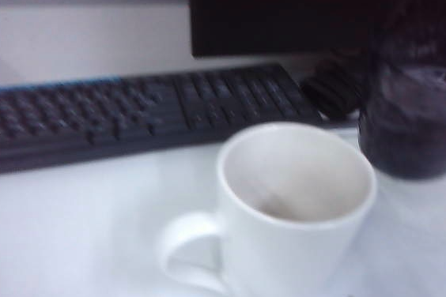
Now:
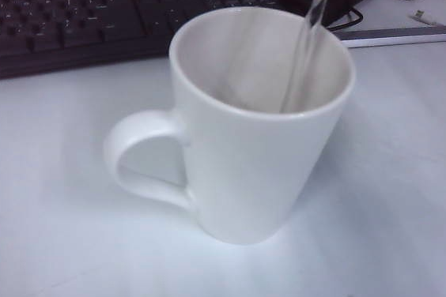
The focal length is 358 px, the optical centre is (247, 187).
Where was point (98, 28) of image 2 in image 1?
[148, 123]
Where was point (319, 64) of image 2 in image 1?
[343, 172]
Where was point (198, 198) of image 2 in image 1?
[233, 286]
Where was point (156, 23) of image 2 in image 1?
[198, 118]
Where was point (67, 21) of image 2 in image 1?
[122, 116]
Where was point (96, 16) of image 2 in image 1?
[146, 112]
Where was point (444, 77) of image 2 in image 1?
out of view
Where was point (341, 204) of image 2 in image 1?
[367, 291]
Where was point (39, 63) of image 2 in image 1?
[96, 153]
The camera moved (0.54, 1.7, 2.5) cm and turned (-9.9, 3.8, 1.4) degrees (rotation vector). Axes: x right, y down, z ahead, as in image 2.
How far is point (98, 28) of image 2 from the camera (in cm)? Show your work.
In image 1: (148, 123)
Lens distortion: small
Corrected for the turn = (148, 123) rotated by (9.9, -3.8, -1.4) degrees = (114, 57)
Parallax in y = 57 − 28 = 29 px
Pixels from centre = 57 − 187 = -130 px
Depth = (focal length × move down − pixels from centre × move ahead) ÷ parallax = (358 × 1.7 − (-130) × 2.5) ÷ 29 = (608.6 − (-325)) ÷ 29 = 933.6 ÷ 29 = 32.2 cm
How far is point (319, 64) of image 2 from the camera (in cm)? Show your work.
In image 1: (343, 172)
Lens distortion: small
Corrected for the turn = (343, 172) rotated by (9.9, -3.8, -1.4) degrees = (319, 108)
Parallax in y = 108 − 64 = 44 px
Pixels from centre = 108 − 187 = -79 px
Depth = (focal length × move down − pixels from centre × move ahead) ÷ parallax = (358 × 1.7 − (-79) × 2.5) ÷ 44 = (608.6 − (-197.5)) ÷ 44 = 806.1 ÷ 44 = 18.3 cm
